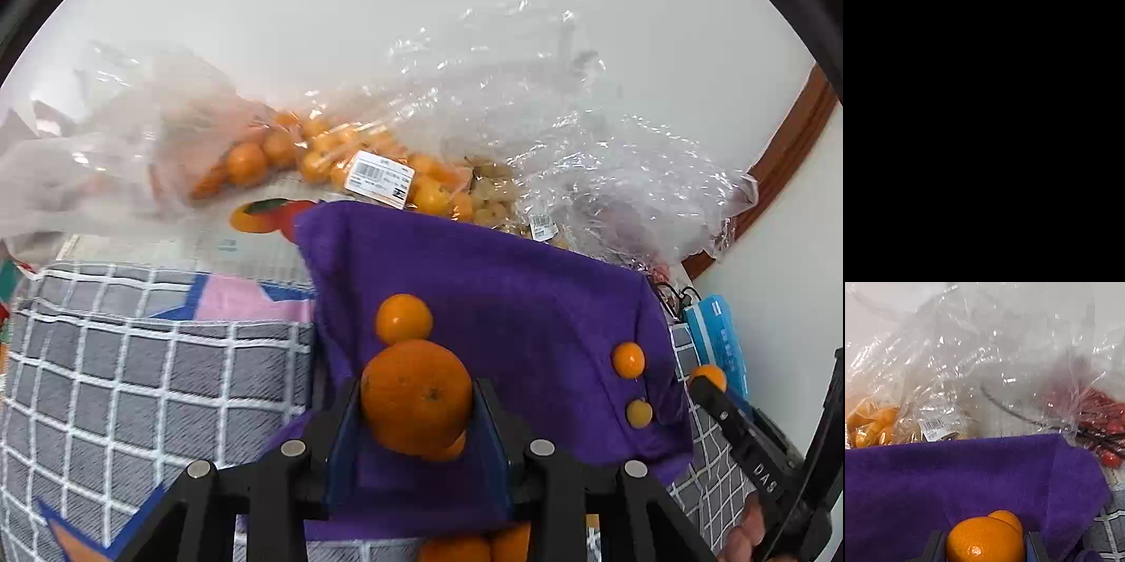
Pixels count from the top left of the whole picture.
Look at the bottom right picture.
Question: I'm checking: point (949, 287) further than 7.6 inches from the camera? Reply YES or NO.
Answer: YES.

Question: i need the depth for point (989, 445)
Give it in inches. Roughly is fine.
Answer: Roughly 10 inches.

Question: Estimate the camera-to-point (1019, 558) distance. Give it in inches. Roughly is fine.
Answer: I'd estimate 4 inches.

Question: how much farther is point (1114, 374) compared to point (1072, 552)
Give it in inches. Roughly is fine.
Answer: Estimated 6 inches.

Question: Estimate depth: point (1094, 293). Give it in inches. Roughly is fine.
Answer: Roughly 13 inches.

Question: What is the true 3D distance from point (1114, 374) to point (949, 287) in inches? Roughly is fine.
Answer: That's roughly 10 inches.

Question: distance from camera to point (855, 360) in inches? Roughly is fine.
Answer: It's about 13 inches away.

